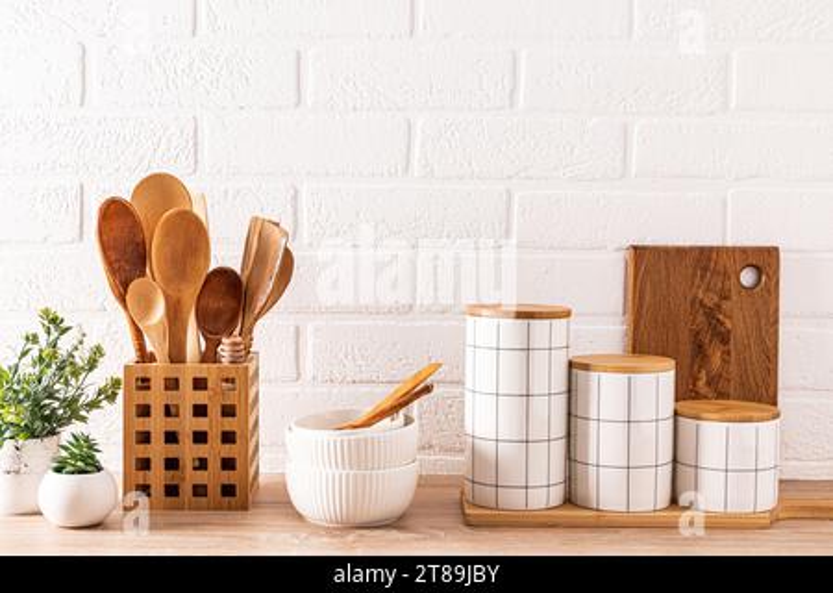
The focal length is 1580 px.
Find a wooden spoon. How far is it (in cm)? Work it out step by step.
Pixel: (123, 258)
Opposite edges: (113, 199), (141, 362)
Apparent span = √((141 − 113)² + (362 − 199)²) = 165 px
Actual span ≈ 16.4 cm
Depth = focal length × actual span / apparent span = 1580 × 16.4 / 165 = 157.0 cm
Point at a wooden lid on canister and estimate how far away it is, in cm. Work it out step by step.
Pixel: (519, 310)
Opposite edges: (467, 310), (571, 312)
Apparent span = √((571 − 467)² + (312 − 310)²) = 104 px
Actual span ≈ 10.1 cm
Depth = focal length × actual span / apparent span = 1580 × 10.1 / 104 = 153.4 cm
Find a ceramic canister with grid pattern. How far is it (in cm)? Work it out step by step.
Pixel: (517, 406)
Opposite edges: (515, 508), (519, 304)
Apparent span = √((519 − 515)² + (508 − 304)²) = 204 px
Actual span ≈ 20.0 cm
Depth = focal length × actual span / apparent span = 1580 × 20.0 / 204 = 154.9 cm
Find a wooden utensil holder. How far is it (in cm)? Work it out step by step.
Pixel: (191, 434)
Opposite edges: (180, 364), (204, 508)
Apparent span = √((204 − 180)² + (508 − 364)²) = 146 px
Actual span ≈ 14.4 cm
Depth = focal length × actual span / apparent span = 1580 × 14.4 / 146 = 155.8 cm
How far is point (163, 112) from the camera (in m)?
1.73
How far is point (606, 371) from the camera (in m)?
1.54
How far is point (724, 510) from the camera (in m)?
1.55
